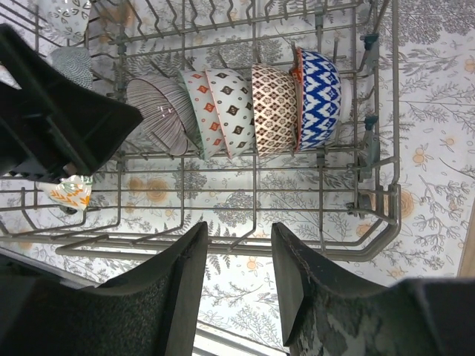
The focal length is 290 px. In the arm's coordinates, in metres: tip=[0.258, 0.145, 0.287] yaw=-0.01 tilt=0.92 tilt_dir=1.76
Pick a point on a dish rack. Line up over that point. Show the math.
Dish rack: at (360, 70)
Going straight down, the gripper lands at: (290, 197)
Offset right in the image ≈ 0.097 m
Offset up in the image ≈ 0.174 m
Image right, in the arm's axes = (cos(yaw), sin(yaw)) = (cos(-0.01), sin(-0.01)) = (1.000, -0.010)
Image up, in the arm's axes = (-sin(yaw), cos(yaw)) = (0.010, 1.000)
Move = offset right × image right + offset up × image up = 0.097 × (1.000, -0.010) + 0.174 × (0.010, 1.000) = (0.099, 0.173) m
New position = tip + move = (0.258, 0.145) + (0.099, 0.173) = (0.357, 0.318) m
Length of the move = √(0.099² + 0.173²) = 0.199 m
Lined up to begin with (within 0.02 m)? 0.199 ≥ 0.02, so no
